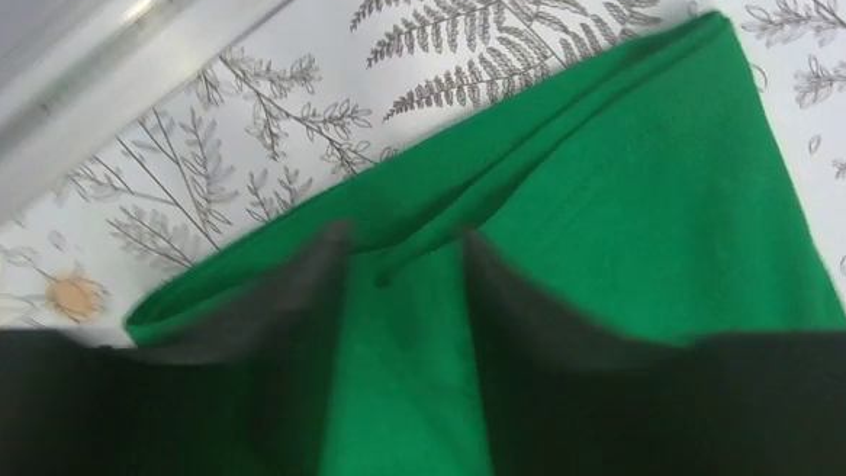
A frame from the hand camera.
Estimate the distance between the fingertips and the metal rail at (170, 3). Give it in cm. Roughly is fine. 12 cm.
